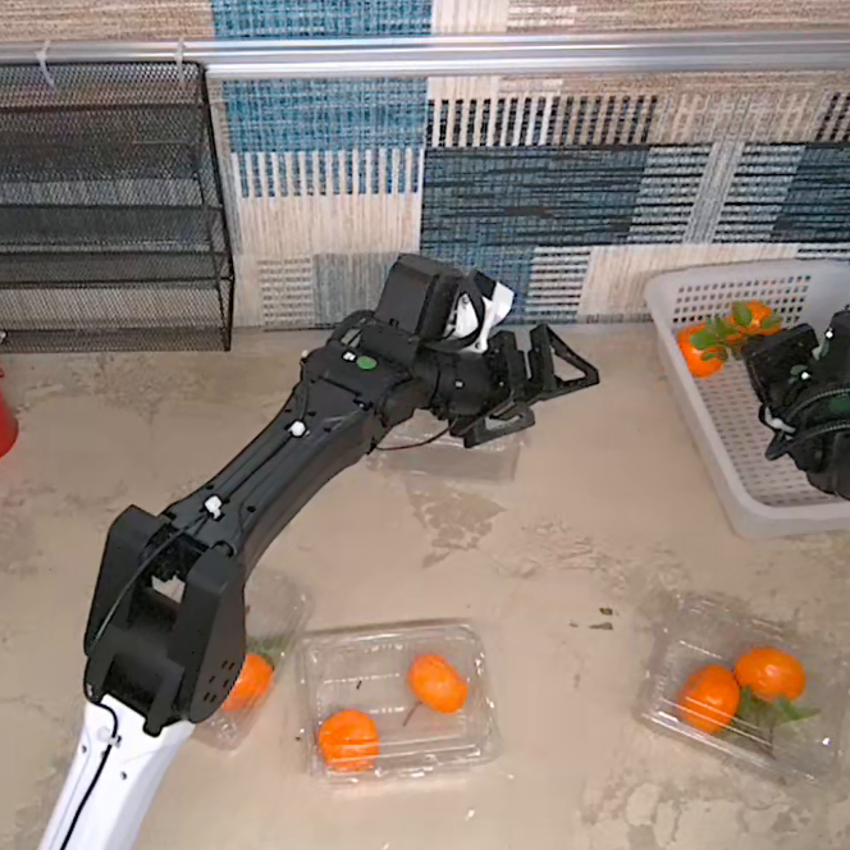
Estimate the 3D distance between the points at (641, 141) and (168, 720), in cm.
80.8
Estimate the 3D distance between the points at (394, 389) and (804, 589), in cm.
54.1
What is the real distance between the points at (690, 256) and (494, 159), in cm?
29.6
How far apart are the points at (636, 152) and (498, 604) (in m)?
0.524
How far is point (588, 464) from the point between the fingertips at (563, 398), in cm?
17.9
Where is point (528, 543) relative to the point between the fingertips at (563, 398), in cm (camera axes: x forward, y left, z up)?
12.3, 1.2, -15.1
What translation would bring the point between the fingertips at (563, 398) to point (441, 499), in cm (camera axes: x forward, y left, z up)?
16.3, 10.1, -10.7
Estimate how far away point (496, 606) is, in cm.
99.0
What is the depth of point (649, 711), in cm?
85.9
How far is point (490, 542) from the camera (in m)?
1.039
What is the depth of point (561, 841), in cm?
84.4
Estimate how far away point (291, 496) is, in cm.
66.2
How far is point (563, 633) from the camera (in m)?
0.972
